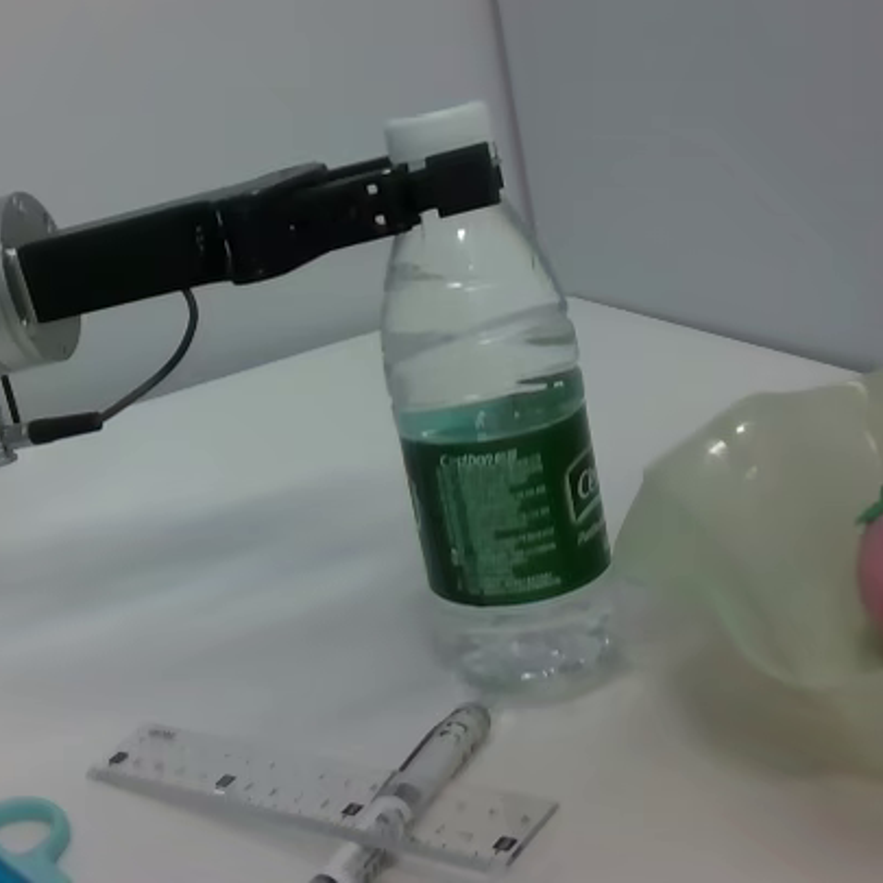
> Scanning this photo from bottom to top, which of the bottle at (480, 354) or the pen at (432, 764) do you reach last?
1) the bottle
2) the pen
1
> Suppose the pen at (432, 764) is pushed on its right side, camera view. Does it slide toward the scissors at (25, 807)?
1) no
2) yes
2
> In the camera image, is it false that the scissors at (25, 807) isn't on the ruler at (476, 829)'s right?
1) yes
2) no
2
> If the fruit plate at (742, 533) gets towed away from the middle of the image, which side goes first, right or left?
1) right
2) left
1
